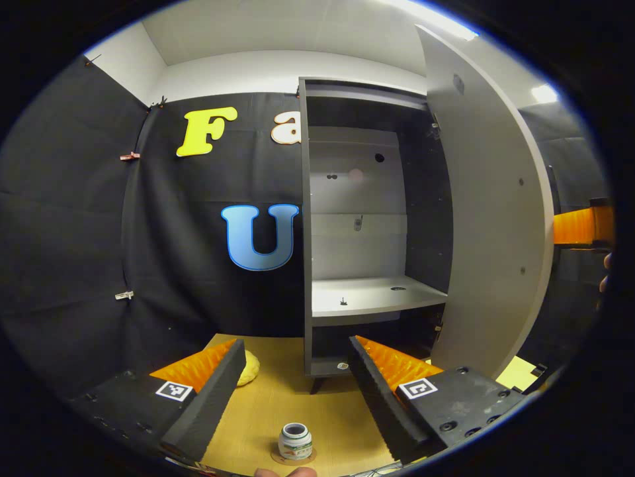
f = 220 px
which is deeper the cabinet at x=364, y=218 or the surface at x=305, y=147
The cabinet at x=364, y=218 lies farther out.

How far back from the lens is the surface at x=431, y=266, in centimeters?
Looks like 55.5 cm.

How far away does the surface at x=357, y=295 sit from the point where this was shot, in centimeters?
I'd estimate 51.5 cm.

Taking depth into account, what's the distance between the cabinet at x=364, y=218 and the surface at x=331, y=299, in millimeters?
347 mm or so.

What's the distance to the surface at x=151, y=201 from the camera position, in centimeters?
71.0 cm or so.

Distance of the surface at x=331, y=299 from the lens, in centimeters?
The depth is 49.4 cm.

